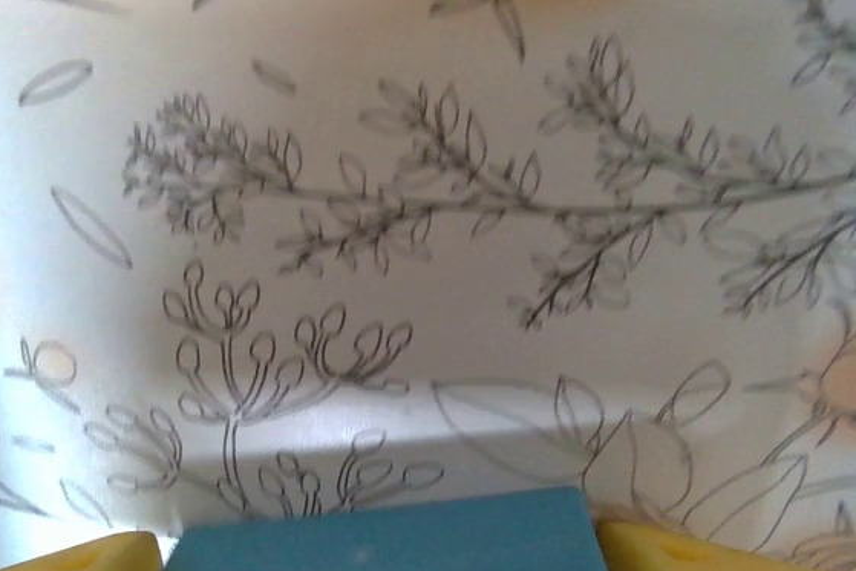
fingers to the blue lego near x=366, y=551 how far Approximately 0.3 inches
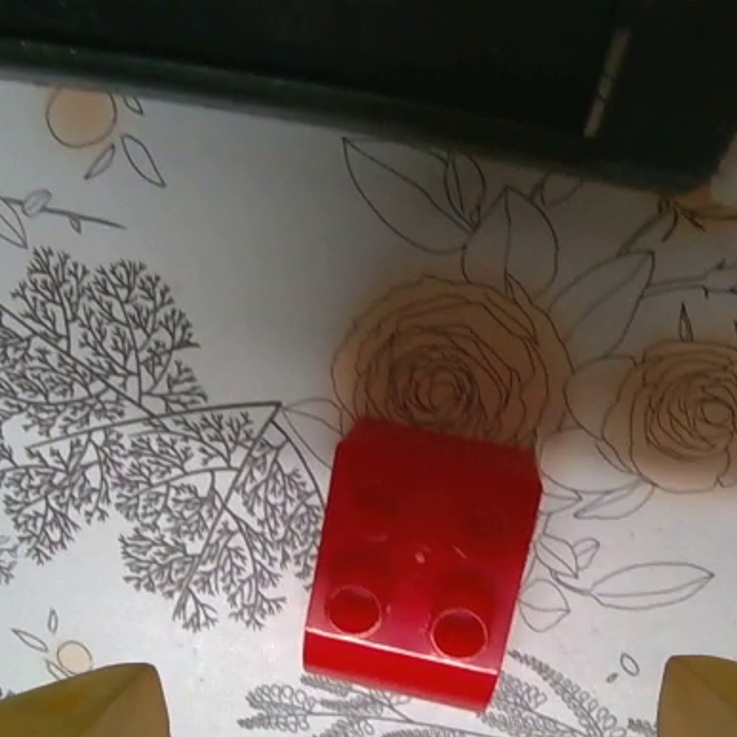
fingers to the red lego how far Approximately 0.9 inches
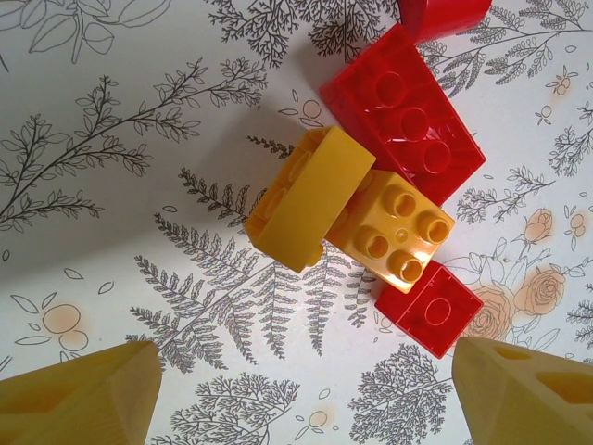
fingers to the yellow brick near x=310, y=199 how far Approximately 1.9 inches
